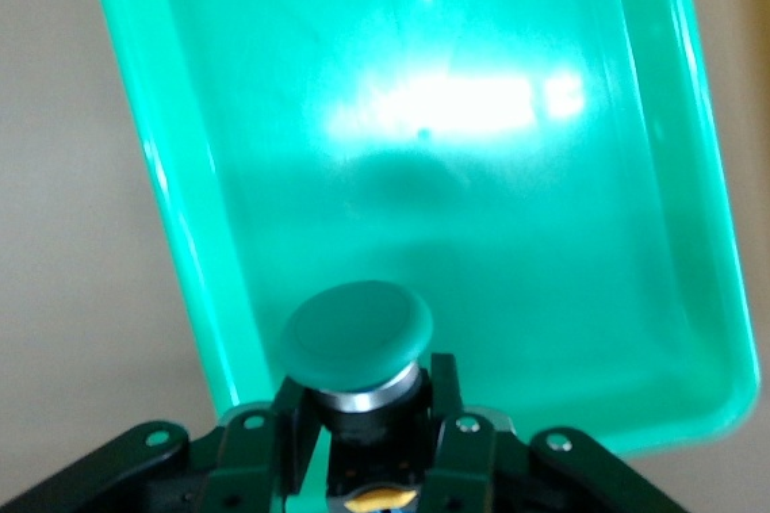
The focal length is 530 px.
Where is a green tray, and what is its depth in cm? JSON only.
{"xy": [420, 77], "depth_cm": 25.2}
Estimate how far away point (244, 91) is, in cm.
25.6
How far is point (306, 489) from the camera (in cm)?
25.4
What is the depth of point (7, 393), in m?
0.276
